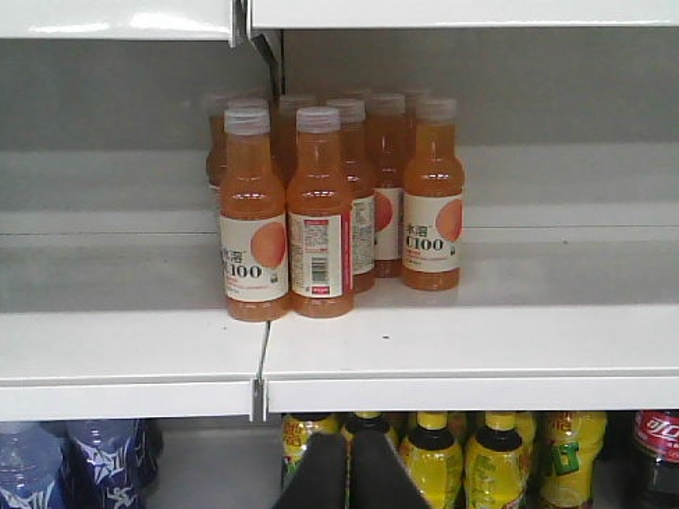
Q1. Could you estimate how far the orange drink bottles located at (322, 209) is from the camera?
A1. 63.2 cm

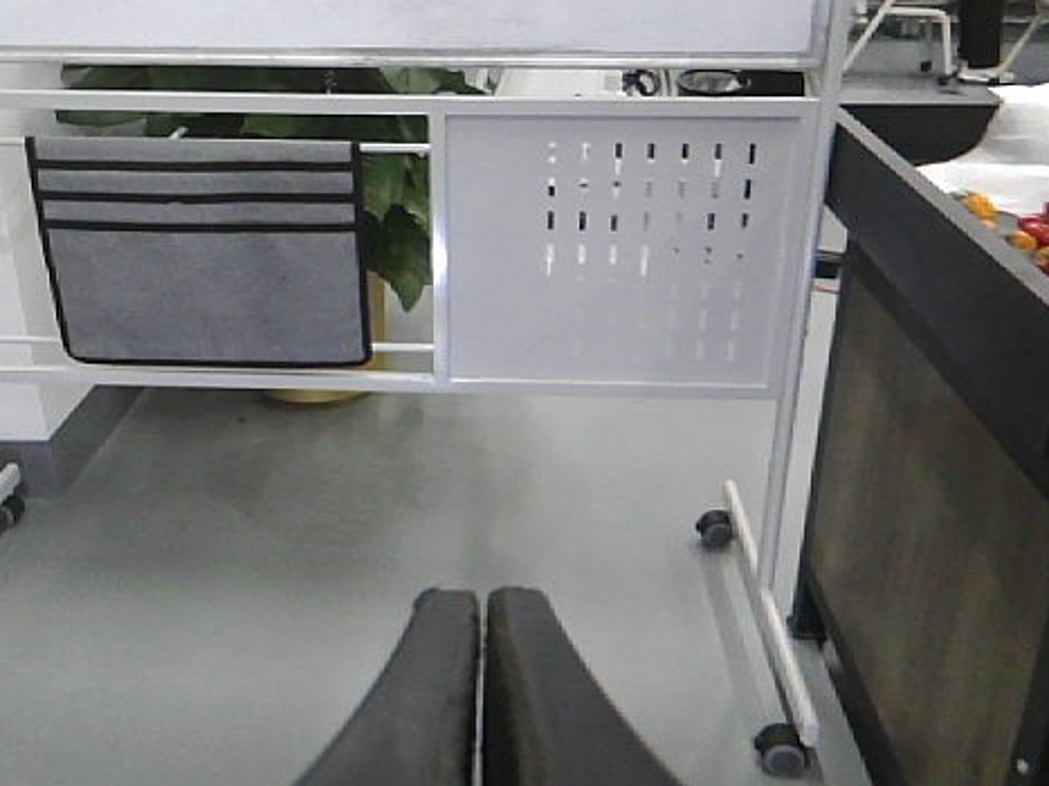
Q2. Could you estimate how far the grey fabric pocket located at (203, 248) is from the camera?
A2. 137.3 cm

